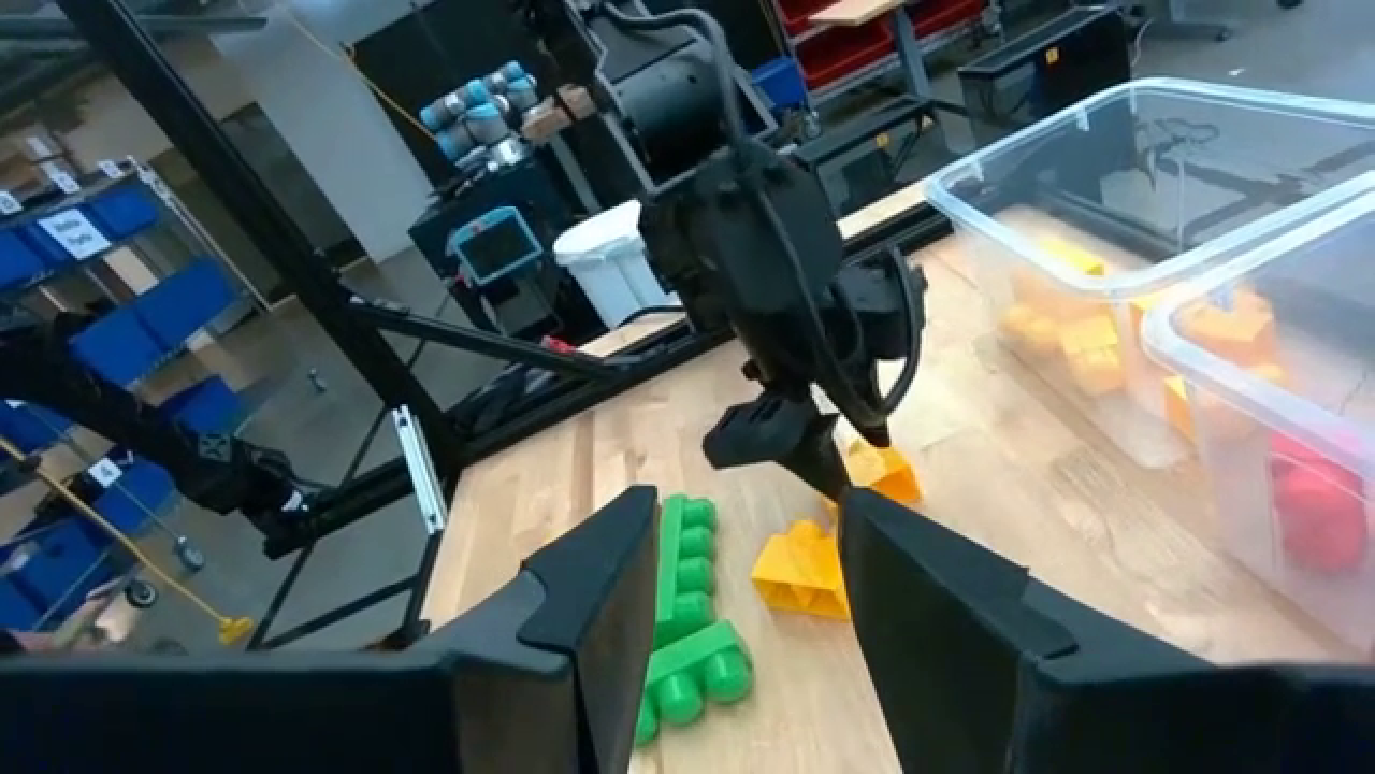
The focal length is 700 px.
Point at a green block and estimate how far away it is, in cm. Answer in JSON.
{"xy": [684, 611], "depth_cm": 46.3}
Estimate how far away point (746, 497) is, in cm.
58.3
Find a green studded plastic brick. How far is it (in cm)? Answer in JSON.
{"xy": [699, 674], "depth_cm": 43.1}
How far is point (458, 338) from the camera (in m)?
0.786
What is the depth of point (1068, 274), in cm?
38.2
